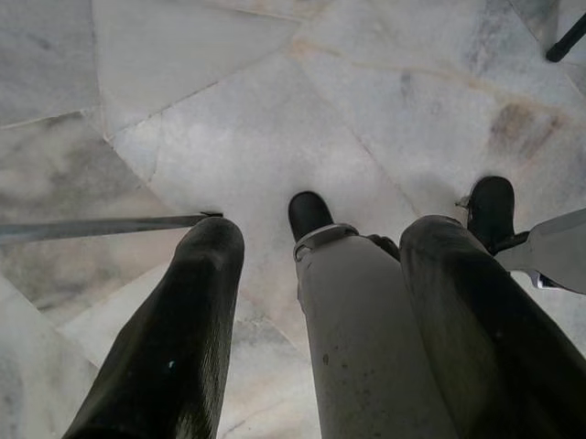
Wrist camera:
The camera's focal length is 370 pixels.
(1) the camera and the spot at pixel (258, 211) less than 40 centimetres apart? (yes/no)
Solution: no
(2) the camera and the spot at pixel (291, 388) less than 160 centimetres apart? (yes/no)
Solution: yes
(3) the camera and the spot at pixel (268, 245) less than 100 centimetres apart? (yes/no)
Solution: yes
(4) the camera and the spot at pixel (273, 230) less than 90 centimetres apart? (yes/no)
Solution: yes
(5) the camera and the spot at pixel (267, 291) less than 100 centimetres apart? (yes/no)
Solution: yes
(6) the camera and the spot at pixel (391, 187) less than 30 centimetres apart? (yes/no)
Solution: no
